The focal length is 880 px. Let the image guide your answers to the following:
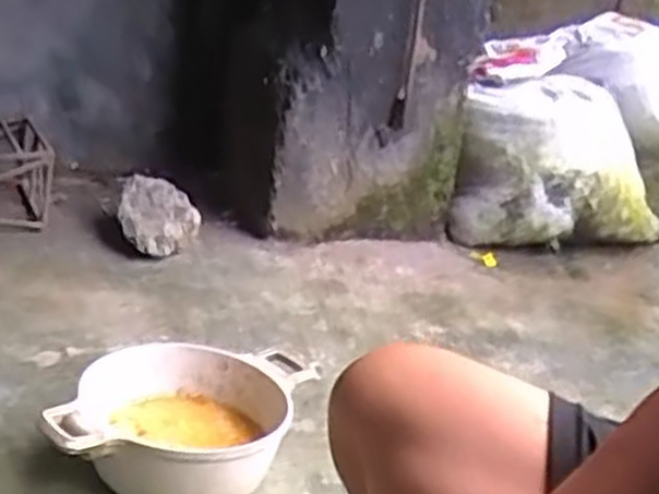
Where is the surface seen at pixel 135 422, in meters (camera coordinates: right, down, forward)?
(-0.243, 0.221, 1.067)

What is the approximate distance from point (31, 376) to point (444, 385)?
2.582 feet

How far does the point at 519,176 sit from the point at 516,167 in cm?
2.0

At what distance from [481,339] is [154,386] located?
2.196 feet

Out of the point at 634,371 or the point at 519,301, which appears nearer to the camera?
the point at 634,371

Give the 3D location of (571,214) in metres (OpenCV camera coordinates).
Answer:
(0.503, -0.065, 1.979)

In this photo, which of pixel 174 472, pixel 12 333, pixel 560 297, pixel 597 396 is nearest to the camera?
pixel 174 472

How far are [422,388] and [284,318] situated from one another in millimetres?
917

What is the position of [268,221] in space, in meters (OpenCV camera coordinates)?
(-0.129, -0.051, 1.829)

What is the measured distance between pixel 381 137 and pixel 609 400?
0.700 meters

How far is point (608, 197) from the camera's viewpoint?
2010mm

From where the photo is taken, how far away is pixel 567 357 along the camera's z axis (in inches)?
61.45

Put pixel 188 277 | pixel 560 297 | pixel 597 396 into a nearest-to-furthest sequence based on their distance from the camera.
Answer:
1. pixel 597 396
2. pixel 188 277
3. pixel 560 297

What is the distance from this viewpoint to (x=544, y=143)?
1986mm

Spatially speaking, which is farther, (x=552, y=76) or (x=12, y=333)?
(x=552, y=76)

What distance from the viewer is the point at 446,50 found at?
1.869m

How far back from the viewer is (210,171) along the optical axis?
2028mm

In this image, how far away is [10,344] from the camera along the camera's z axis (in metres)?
1.281

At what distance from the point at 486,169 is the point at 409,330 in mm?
553

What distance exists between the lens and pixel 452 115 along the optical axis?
1.946 m

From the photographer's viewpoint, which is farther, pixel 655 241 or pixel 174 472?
pixel 655 241

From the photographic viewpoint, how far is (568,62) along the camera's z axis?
220.7 cm

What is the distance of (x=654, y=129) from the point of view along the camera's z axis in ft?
7.040
